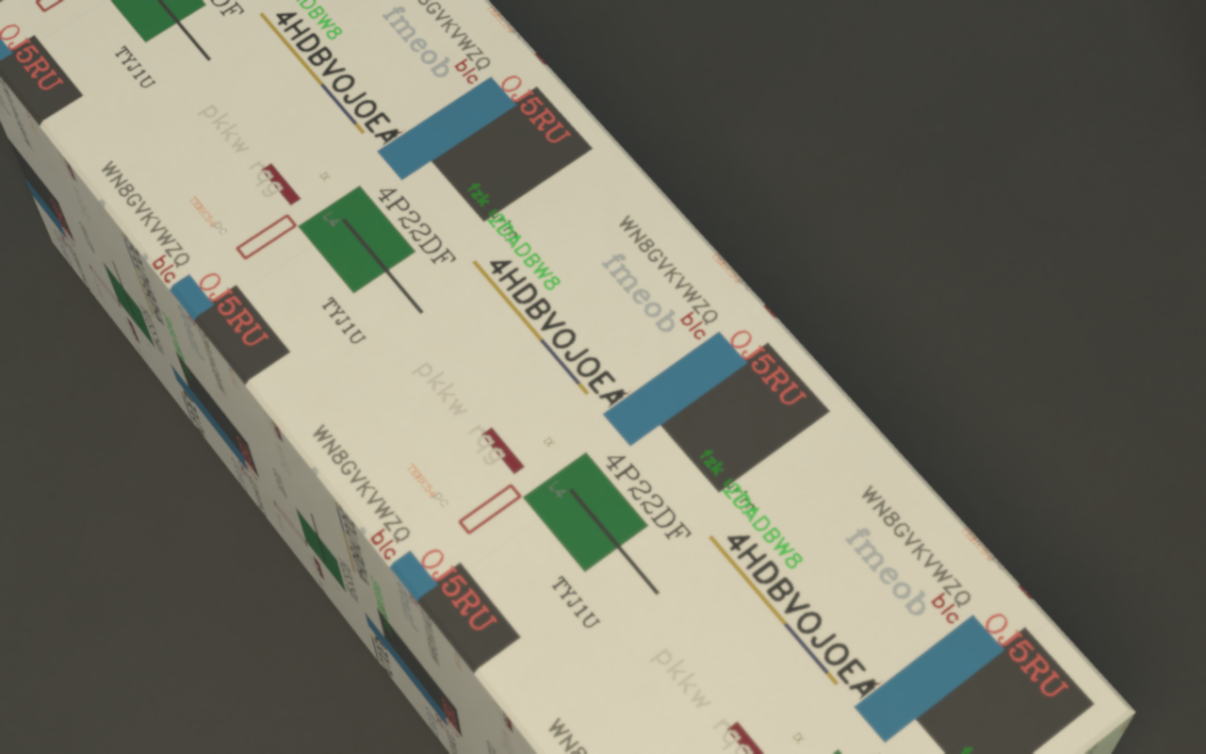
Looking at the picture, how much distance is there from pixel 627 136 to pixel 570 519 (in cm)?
13.3

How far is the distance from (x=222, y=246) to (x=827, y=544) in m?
0.10

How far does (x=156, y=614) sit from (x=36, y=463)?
0.123ft

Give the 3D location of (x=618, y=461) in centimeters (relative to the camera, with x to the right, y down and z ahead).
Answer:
(0.2, 1.2, 36.8)

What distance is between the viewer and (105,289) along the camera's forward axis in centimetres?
44.5

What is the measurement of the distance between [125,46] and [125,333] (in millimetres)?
73

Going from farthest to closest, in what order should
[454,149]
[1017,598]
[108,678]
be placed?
[108,678] → [454,149] → [1017,598]

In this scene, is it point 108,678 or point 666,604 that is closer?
point 666,604

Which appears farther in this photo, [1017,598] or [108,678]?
[108,678]

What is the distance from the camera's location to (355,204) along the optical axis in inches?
15.26

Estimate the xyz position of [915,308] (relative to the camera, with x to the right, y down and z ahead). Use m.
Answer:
(0.058, -0.013, 0.462)

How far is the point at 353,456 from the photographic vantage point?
0.37 meters

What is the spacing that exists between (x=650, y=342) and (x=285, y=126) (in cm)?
6.9

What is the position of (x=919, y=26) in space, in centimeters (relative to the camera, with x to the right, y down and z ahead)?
(6.2, -6.9, 48.9)

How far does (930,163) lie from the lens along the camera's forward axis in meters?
0.48

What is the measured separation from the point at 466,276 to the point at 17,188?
13.1 centimetres

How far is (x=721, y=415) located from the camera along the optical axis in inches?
14.63

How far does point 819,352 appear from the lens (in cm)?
45.8

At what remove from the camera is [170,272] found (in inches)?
15.06

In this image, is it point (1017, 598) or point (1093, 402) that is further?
point (1093, 402)

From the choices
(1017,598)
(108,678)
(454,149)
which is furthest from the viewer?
(108,678)

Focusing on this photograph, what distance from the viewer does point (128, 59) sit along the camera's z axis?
1.311ft

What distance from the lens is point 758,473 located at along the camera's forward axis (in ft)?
1.21
